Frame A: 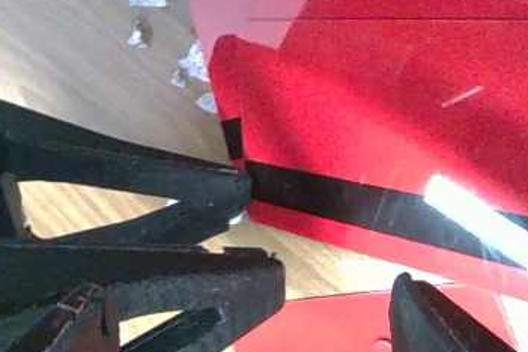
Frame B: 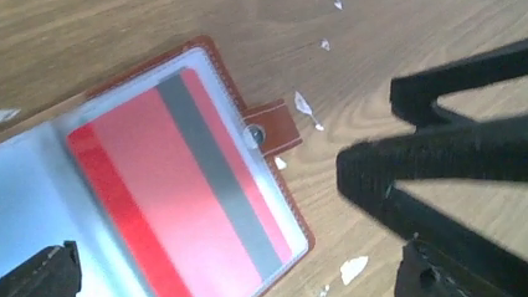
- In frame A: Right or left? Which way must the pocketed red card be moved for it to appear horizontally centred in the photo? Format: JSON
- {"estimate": "left"}
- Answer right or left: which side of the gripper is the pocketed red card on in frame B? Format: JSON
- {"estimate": "left"}
